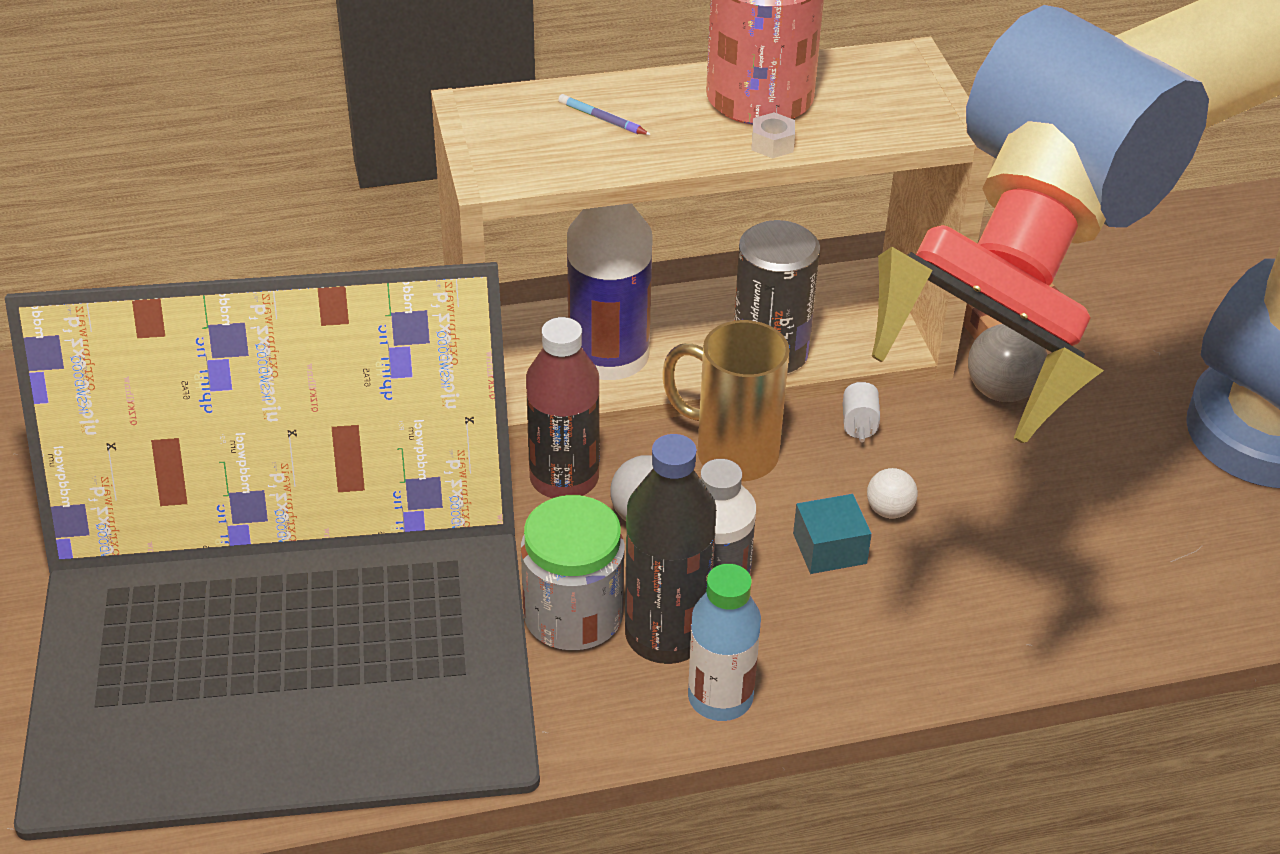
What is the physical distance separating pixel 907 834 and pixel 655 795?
1036 millimetres

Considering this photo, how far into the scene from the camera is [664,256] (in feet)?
10.023

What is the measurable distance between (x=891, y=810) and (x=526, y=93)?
46.43 inches

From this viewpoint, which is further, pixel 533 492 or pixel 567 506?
pixel 533 492

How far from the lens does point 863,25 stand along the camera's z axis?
3.590 m

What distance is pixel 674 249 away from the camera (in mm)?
3069

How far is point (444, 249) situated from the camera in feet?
5.044

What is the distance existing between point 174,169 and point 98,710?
6.799ft

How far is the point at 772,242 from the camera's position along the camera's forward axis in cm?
148.6

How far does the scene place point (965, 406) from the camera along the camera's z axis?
1552 mm

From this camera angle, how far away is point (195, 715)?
129.0 centimetres

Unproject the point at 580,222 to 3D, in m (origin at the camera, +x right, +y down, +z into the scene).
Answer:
(-0.048, -0.164, 1.463)

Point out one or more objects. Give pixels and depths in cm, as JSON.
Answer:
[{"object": "can", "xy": [779, 282], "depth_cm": 147.4}, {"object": "block", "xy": [832, 533], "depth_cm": 139.6}]

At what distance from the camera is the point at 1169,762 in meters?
2.327

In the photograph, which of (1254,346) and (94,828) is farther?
(1254,346)

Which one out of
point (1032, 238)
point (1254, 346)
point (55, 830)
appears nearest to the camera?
point (1032, 238)

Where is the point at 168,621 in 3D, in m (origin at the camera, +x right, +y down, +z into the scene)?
(-0.350, 0.144, 1.351)

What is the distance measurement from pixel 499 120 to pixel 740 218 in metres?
1.744
